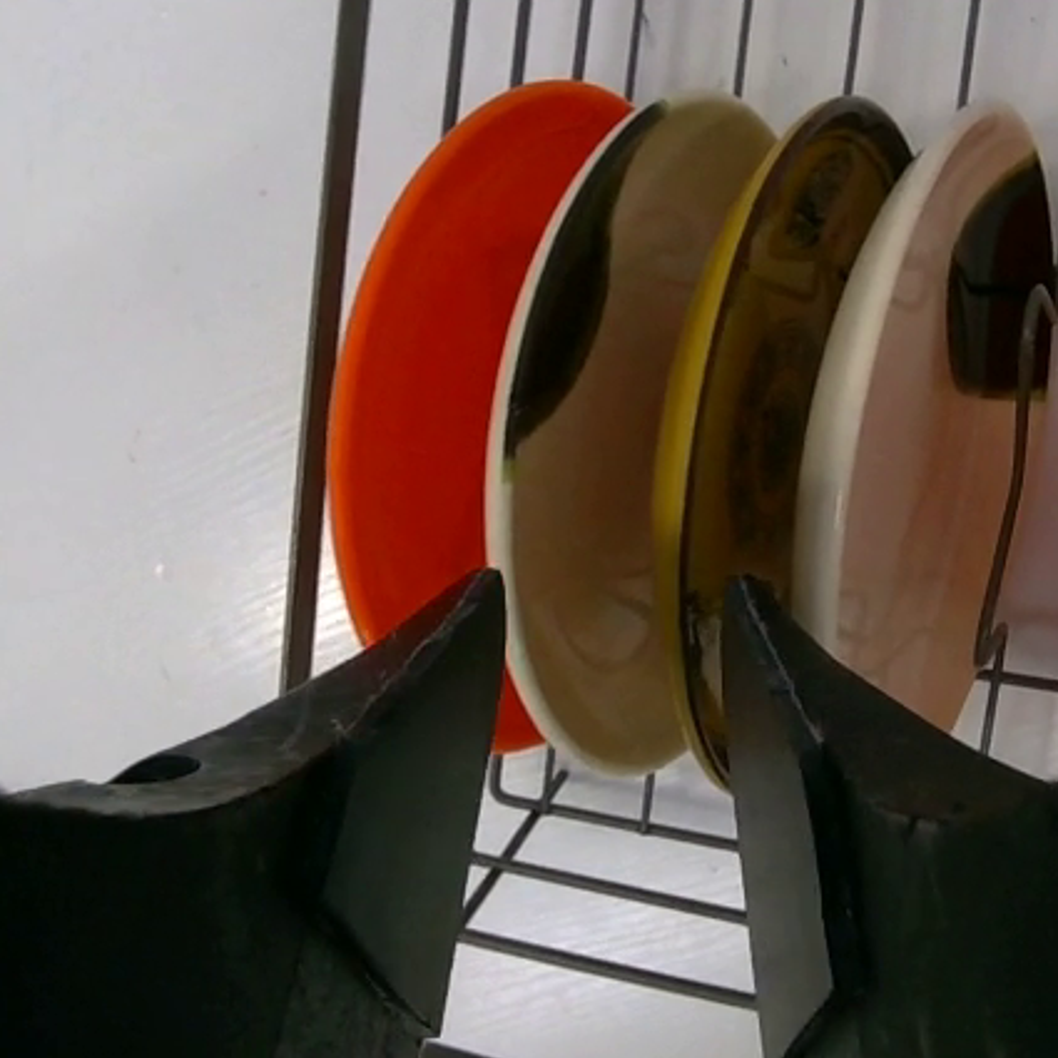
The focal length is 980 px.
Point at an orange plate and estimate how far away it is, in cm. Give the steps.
Location: (451, 257)
Edge pixels: (356, 629), (530, 86)
Apparent size = √((530 − 356)² + (629 − 86)²) = 570 px
Physical size ≈ 10.8 cm
Distance = focal length × physical size / apparent size = 980 × 10.8 / 570 = 18.6 cm
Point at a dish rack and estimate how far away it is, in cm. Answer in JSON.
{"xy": [543, 797], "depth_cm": 30.5}
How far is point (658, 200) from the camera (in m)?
0.183
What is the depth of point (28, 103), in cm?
33.7
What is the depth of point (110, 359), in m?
0.335
